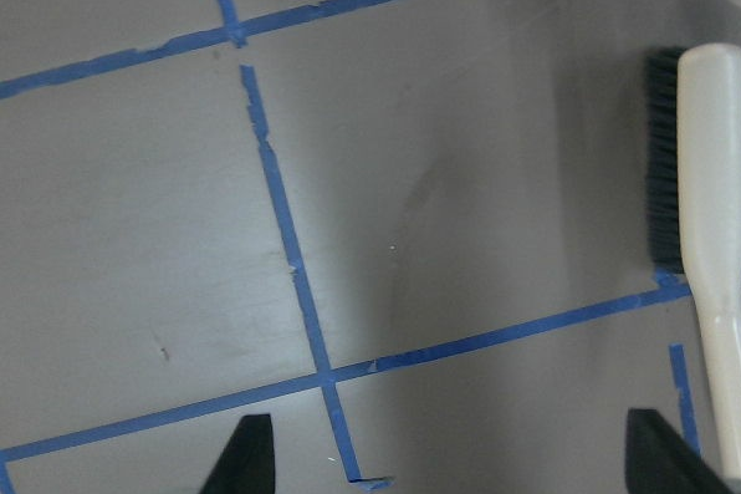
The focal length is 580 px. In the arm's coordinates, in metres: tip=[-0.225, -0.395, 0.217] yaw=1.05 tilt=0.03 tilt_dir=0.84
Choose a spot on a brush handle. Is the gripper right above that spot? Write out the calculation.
Brush handle: pixel (711, 71)
Where the gripper would land: (413, 265)
Offset right in the picture ≈ 0.165 m
Offset up in the picture ≈ 0.116 m
Picture right, in the arm's axes = (cos(yaw), sin(yaw)) = (cos(1.05), sin(1.05)) = (0.498, 0.867)
Picture up, in the arm's axes = (-sin(yaw), cos(yaw)) = (-0.867, 0.498)
Move = offset right · picture right + offset up · picture up = 0.165 · (0.498, 0.867) + 0.116 · (-0.867, 0.498) = (-0.018, 0.201) m
Goal = tip + move = (-0.225, -0.395) + (-0.018, 0.201) = (-0.243, -0.194) m
Length of the move = √((-0.018)² + 0.201²) = 0.202 m
Lined up (within 0.02 m)? 0.202 ≥ 0.02, so no
